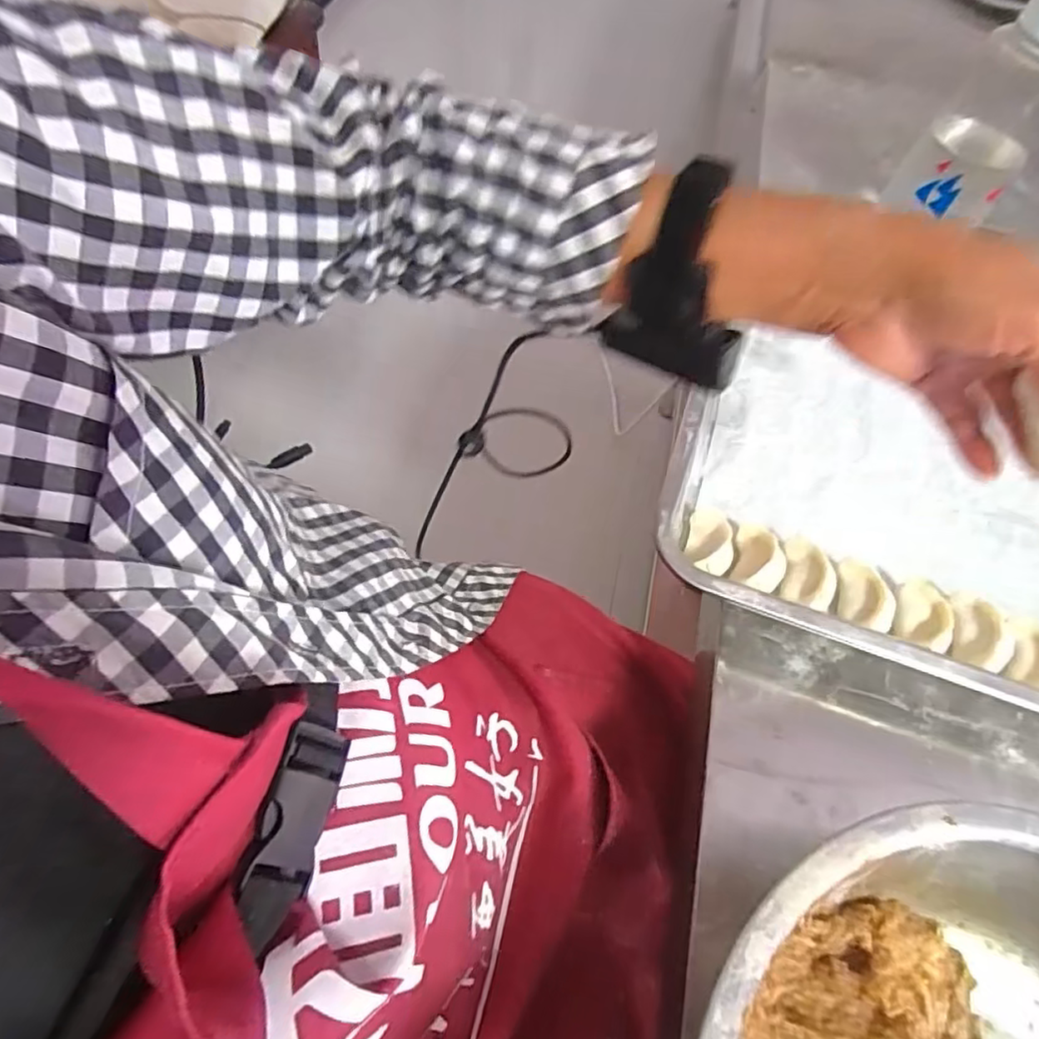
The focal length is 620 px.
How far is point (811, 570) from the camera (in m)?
0.392
